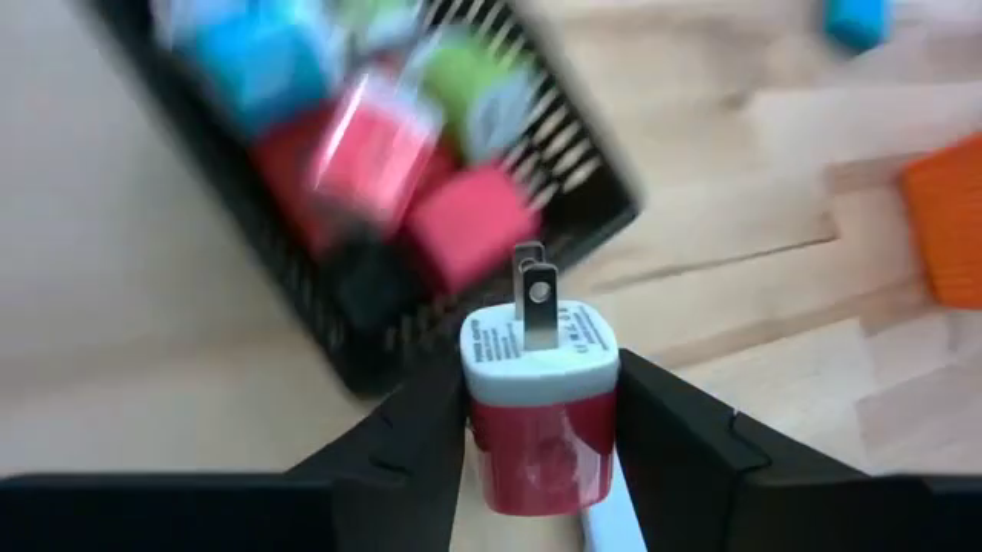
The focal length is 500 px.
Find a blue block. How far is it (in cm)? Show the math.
Location: (856, 37)
Edges: (824, 26), (889, 26)
Size in pixels = 889 - 824 = 65 px
Physical size ≈ 3.6 cm
Distance from the camera = focal length · physical size / size in pixels = 500 · 3.6 / 65 = 27.7 cm
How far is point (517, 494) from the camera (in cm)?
9.4
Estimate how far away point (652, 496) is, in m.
0.08
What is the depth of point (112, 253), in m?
0.16
